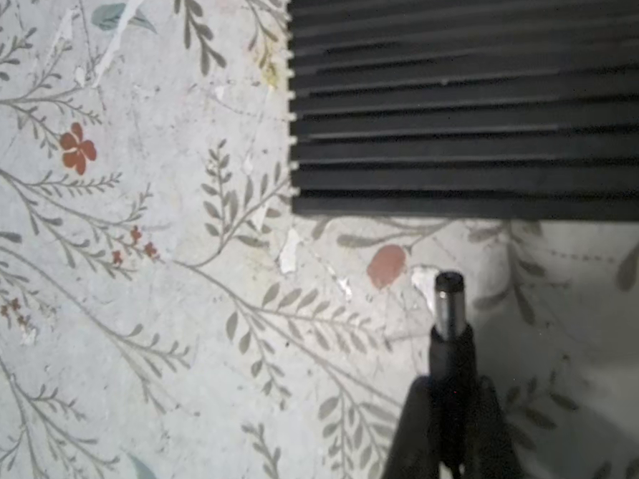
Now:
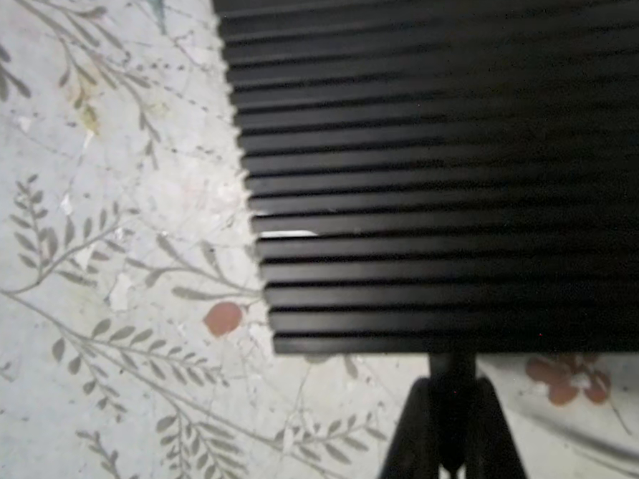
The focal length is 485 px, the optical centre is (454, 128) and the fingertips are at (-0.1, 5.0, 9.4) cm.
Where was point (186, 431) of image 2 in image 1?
[348, 416]
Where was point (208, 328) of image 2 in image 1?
[371, 280]
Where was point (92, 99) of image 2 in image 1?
[273, 55]
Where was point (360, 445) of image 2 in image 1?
[545, 420]
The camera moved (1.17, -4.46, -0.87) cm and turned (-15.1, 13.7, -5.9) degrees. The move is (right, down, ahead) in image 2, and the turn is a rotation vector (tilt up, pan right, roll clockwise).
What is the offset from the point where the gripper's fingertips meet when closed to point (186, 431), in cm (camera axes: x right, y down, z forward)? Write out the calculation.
Match in image 1: (348, 416)
Lens distortion: small
Without the rotation = (348, 416) rotated by (15.1, -13.7, 5.9) degrees = (214, 263)
Parallax in y = 263 - 431 = -168 px
Pixels from centre = 263 - 128 = 135 px
Depth = (focal length × move down - pixels from centre × move ahead) / parallax = (485 × (-4.46) - 135 × (-0.87)) / (-168) = (-2163.1 - (-117.45)) / (-168) = -2045.65 / (-168) = 12.2 cm
Right of the camera ≈ -6.8 cm
Down from the camera ≈ 7.2 cm
Offset = (right, down, depth) - fingertips = (-6.8, 7.2, 12.2) - (-0.1, 5.0, 9.4) = (-6.7, 2.2, 2.8) cm
Would closing now pinch that exact spot? no
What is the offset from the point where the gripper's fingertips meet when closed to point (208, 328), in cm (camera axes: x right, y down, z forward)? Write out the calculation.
Match in image 1: (371, 280)
Lens distortion: small
Without the rotation = (371, 280) rotated by (15.1, -13.7, 5.9) degrees = (241, 138)
Parallax in y = 138 - 328 = -190 px
Pixels from centre = 138 - 128 = 10 px
Depth = (focal length × move down - pixels from centre × move ahead) / parallax = (485 × (-4.46) - 10 × (-0.87)) / (-190) = (-2163.1 - (-8.7)) / (-190) = -2154.4 / (-190) = 11.3 cm
Right of the camera ≈ -5.7 cm
Down from the camera ≈ 4.4 cm
Offset = (right, down, depth) - fingertips = (-5.7, 4.4, 11.3) - (-0.1, 5.0, 9.4) = (-5.6, -0.6, 1.9) cm
Would closing now pinch that exact spot? no
